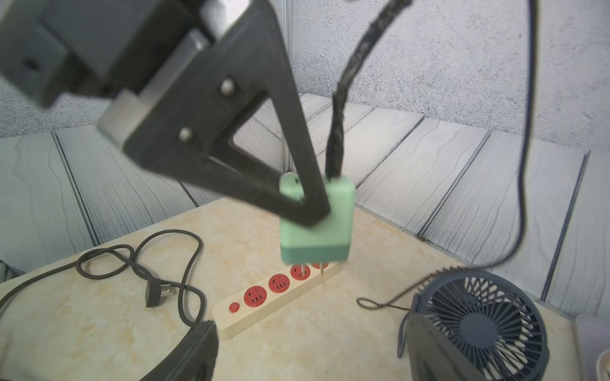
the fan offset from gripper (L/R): right by 20.7 cm
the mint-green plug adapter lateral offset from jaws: right by 0.5 cm
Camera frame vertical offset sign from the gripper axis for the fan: down
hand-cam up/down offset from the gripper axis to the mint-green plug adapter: up by 2.5 cm
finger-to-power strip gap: 27.7 cm
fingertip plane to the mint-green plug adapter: 3.2 cm
